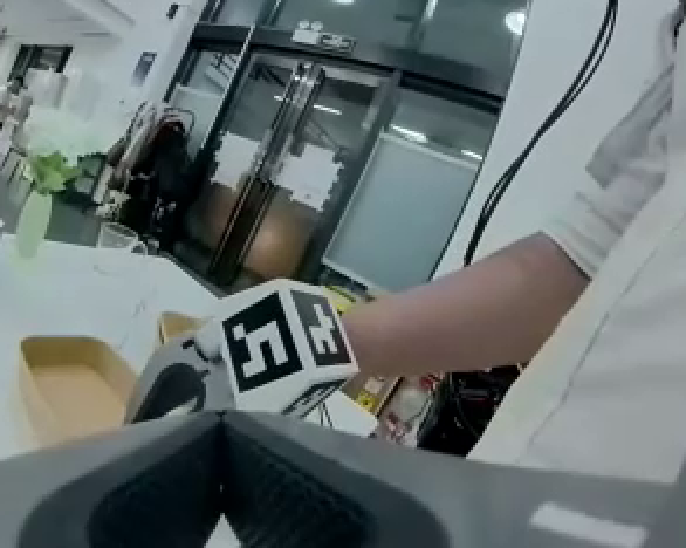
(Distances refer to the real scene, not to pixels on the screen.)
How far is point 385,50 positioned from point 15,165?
448.4 cm

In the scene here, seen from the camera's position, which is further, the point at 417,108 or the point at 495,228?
the point at 417,108

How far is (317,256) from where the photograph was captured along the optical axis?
3330 mm

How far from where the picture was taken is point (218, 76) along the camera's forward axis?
3.599 meters

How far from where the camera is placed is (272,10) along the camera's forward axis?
3402 millimetres

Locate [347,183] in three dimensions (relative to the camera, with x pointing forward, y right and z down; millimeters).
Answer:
(3288, 63, -833)

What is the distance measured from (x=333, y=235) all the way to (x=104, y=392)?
301.9 cm

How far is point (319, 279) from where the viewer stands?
333.1 cm

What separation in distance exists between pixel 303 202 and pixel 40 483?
134.77 inches

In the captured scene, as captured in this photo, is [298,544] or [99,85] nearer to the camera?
[298,544]

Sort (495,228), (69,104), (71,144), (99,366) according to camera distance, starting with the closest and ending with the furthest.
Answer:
(99,366)
(71,144)
(495,228)
(69,104)

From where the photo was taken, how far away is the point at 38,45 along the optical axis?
3577 millimetres

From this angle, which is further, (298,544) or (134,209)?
(134,209)

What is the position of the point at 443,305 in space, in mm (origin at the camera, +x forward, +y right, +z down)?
(320, 88, 28)

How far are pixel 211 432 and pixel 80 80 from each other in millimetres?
5580

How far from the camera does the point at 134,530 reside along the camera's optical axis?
6.1cm

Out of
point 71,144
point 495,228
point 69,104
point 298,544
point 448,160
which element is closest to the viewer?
point 298,544

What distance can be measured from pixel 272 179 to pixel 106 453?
3581 mm

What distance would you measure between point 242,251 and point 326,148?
133.7cm

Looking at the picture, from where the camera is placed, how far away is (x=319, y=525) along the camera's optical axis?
7.4 centimetres

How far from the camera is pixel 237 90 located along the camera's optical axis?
11.557 feet

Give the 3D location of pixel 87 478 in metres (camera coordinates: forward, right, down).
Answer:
(0.056, -0.050, 0.046)

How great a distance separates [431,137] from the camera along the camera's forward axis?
123.57 inches
